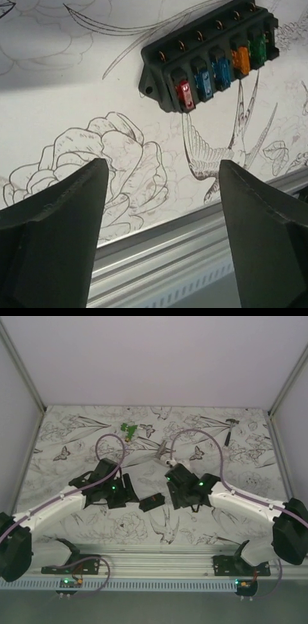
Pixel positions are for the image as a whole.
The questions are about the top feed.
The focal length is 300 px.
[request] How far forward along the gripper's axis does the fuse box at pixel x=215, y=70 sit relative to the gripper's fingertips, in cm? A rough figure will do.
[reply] 8 centimetres
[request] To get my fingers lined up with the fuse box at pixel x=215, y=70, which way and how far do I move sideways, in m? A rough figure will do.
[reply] 0.04 metres right
